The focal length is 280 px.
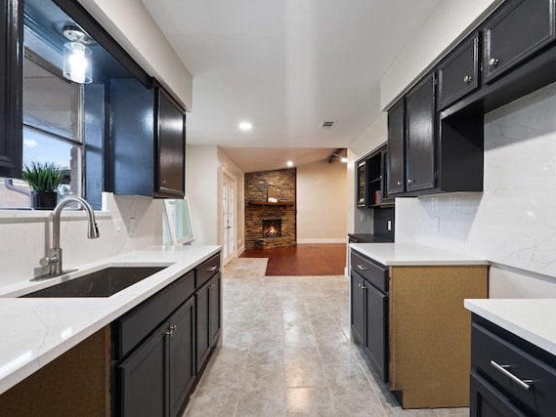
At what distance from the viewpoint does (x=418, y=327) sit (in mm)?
1746

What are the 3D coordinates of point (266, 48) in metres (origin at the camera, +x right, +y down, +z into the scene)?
(-0.09, -1.23, 2.15)

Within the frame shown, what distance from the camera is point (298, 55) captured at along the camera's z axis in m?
2.22

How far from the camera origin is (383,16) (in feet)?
5.80

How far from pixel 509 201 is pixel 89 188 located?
8.66 ft

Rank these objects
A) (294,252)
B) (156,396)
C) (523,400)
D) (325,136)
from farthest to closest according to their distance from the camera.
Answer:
(294,252)
(325,136)
(156,396)
(523,400)

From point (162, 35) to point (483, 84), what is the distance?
2.03 metres

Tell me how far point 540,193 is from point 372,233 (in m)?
3.72

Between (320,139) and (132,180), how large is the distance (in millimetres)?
3456

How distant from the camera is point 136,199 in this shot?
7.56 feet

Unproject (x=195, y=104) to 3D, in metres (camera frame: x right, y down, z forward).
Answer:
(-0.95, -1.21, 3.27)

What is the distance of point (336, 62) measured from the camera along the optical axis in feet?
7.61

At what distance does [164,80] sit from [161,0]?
0.50m

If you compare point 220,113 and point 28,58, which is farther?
point 220,113

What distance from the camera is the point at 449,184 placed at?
5.62ft

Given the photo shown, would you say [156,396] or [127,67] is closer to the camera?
[156,396]

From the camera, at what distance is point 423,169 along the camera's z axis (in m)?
1.90

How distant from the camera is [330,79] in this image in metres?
2.63

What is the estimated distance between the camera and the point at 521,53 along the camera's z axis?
1123mm

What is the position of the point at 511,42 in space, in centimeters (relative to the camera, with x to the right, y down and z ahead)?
(101, -72, 118)

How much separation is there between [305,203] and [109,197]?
8.89m

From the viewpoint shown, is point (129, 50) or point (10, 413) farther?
point (129, 50)

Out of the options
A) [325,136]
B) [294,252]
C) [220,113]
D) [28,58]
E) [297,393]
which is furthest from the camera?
[294,252]
